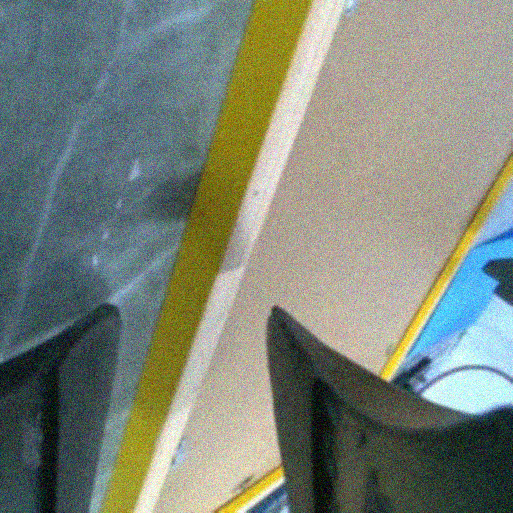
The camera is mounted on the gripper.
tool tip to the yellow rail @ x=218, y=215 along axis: 3.0 centimetres
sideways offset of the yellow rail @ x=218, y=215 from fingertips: right: 0.9 centimetres
